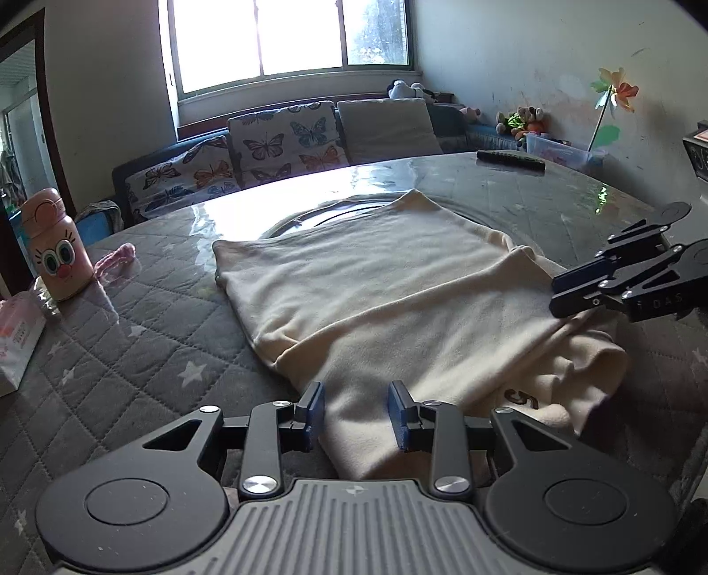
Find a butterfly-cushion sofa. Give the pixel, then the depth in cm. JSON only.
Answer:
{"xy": [266, 151], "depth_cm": 156.7}

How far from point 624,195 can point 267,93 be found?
2453mm

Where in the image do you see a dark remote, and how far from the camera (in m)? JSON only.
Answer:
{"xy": [511, 160], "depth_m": 0.627}

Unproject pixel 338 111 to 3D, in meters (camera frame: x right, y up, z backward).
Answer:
(-0.107, 1.165, -1.670)

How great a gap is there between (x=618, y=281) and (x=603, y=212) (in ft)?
1.272

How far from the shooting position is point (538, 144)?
56.18 inches

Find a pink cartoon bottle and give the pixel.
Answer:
(58, 252)

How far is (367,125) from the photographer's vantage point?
5.642ft

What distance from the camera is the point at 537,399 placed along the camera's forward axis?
15.9 cm

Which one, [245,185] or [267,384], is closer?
[267,384]

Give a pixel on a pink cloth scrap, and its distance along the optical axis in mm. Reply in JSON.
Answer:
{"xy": [117, 259], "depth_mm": 361}

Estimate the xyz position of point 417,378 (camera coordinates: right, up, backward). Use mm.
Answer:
(34, -38, -180)

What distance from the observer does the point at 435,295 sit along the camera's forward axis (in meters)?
0.233

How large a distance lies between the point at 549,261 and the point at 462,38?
8.530ft

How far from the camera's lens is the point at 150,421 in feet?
0.584

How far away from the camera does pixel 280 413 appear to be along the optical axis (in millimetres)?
97

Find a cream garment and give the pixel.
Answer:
(398, 288)

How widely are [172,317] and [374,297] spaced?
184 mm

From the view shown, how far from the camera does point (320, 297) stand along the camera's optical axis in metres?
0.271

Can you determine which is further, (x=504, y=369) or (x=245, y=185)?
(x=245, y=185)

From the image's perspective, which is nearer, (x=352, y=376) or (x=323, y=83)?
(x=352, y=376)

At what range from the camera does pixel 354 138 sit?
1737 millimetres
